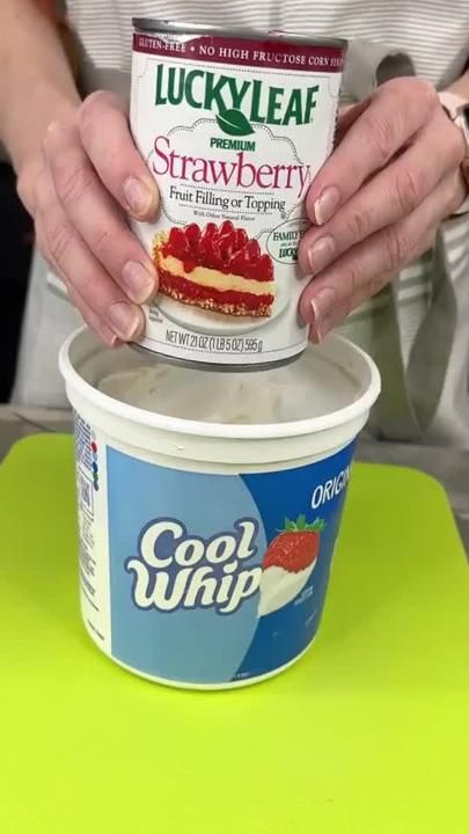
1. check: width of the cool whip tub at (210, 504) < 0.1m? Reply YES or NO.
NO
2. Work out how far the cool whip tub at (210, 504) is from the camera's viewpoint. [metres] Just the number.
0.588
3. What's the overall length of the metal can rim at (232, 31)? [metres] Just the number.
0.077
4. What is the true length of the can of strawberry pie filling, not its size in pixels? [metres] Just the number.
0.126
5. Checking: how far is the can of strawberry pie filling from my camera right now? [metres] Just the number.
0.535
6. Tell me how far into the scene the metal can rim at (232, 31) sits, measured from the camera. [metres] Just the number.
0.513
